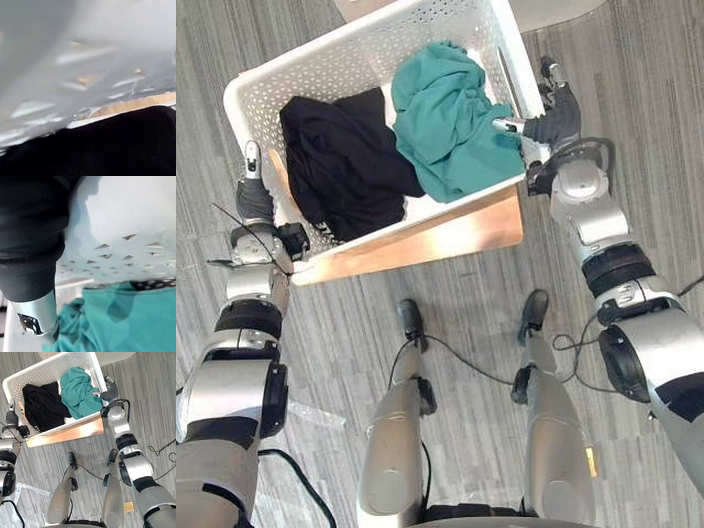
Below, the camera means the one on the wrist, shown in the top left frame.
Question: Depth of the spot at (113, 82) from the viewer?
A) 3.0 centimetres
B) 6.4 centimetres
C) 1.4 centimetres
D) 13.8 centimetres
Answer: B

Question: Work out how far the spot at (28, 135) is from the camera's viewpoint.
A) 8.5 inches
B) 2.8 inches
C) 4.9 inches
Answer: B

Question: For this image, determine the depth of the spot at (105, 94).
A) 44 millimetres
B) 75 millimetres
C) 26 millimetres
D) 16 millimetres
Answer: B

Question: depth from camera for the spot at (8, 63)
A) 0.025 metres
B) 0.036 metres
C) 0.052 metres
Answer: B

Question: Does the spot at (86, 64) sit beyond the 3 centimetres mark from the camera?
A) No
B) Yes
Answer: B

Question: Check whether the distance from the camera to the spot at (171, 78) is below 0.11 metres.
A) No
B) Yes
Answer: B

